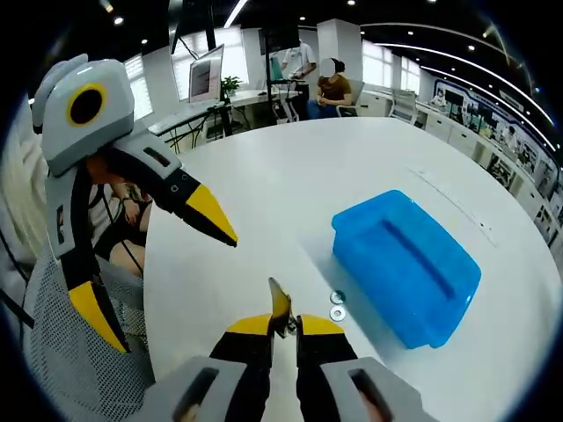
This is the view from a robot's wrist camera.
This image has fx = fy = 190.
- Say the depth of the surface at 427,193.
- Approximately 29.4 cm
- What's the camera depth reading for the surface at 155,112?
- Approximately 288.3 cm
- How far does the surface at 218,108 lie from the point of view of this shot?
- Approximately 52.8 cm
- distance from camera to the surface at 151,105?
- Approximately 274.7 cm
